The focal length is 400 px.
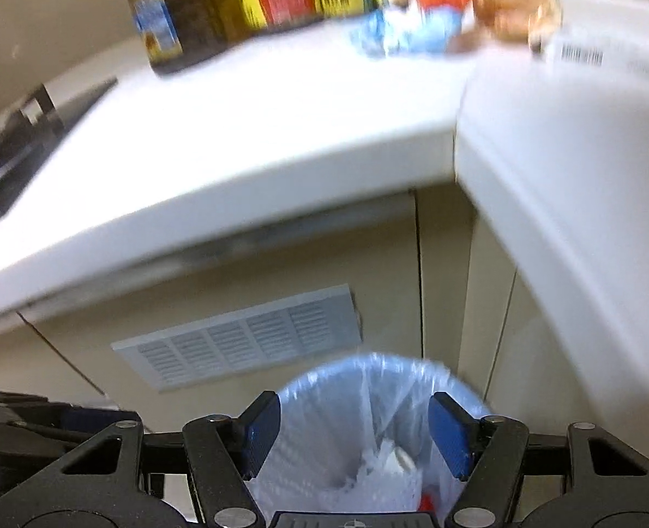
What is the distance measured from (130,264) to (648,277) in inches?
11.35

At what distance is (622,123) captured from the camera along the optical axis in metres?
0.20

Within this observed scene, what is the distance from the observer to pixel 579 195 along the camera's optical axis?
0.16 m

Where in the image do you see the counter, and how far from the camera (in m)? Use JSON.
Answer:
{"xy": [245, 109], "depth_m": 0.299}

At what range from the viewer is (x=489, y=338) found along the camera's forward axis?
0.32 meters

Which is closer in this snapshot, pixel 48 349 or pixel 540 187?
pixel 540 187

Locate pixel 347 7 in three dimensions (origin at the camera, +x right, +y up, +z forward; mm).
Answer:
(25, 352, 479)

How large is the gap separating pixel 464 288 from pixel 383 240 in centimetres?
10.2

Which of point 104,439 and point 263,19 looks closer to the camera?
point 104,439

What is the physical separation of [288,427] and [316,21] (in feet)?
1.70

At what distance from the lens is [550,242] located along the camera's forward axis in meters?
0.14

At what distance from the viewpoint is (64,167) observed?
0.34 metres

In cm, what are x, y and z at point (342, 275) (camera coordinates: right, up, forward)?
(1.4, -0.9, 32.2)

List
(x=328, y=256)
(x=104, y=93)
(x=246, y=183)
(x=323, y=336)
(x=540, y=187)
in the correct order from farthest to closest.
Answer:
(x=104, y=93)
(x=323, y=336)
(x=328, y=256)
(x=246, y=183)
(x=540, y=187)

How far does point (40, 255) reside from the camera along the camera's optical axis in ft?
0.76

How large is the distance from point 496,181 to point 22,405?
0.895 ft

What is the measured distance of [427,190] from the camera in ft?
0.91

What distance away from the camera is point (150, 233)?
0.790ft
